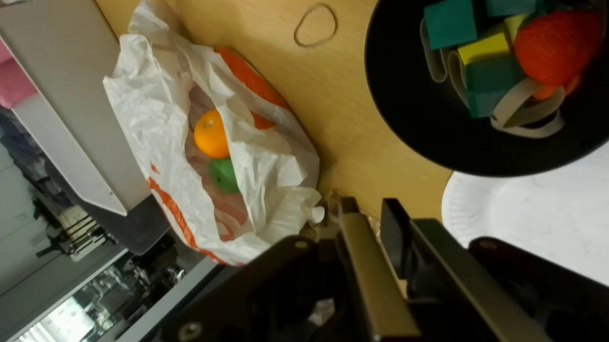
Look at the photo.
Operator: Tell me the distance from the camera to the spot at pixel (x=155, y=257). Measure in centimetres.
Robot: 513.4 centimeters
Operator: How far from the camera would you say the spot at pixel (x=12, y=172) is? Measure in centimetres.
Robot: 373.0 centimeters
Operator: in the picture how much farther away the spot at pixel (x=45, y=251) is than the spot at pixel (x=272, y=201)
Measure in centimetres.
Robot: 444.0 centimeters
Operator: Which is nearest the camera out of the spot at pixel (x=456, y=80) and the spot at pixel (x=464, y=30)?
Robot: the spot at pixel (x=464, y=30)
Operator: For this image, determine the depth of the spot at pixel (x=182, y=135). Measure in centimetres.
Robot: 50.6 centimeters
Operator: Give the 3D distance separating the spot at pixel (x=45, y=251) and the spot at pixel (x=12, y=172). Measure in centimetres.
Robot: 161.5 centimeters
